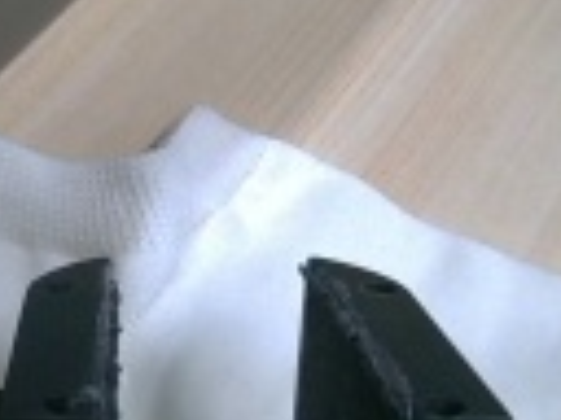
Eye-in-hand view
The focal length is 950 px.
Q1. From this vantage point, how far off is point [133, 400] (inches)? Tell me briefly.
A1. The range from the camera to point [133, 400] is 4.8 in.

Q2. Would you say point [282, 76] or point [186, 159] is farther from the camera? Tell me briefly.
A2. Of the pair point [282, 76] and point [186, 159], the one farther out is point [282, 76].

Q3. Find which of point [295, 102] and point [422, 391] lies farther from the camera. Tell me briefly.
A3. Of point [295, 102] and point [422, 391], the one sitting further away is point [295, 102].

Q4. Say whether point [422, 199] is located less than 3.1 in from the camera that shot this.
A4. No.

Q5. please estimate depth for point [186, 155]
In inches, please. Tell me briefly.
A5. The distance from the camera to point [186, 155] is 6.0 in.

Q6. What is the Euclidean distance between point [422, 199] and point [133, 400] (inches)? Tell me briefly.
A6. Measured point to point, point [422, 199] and point [133, 400] are 2.7 in apart.

